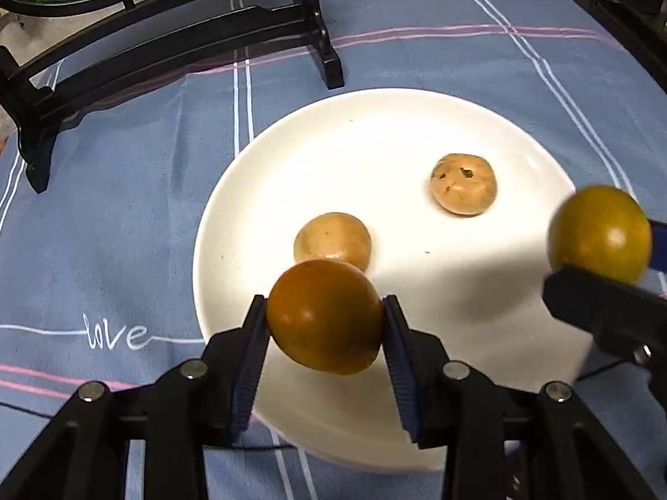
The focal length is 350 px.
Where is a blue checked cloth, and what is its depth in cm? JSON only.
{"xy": [73, 285], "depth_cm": 22.4}
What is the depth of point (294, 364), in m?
0.185
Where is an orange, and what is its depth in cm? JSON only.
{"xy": [322, 306], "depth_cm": 9.9}
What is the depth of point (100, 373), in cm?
19.2
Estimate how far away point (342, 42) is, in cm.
34.5
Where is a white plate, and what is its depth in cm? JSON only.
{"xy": [359, 154], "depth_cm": 25.4}
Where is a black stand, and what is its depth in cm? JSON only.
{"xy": [38, 112], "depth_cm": 29.5}
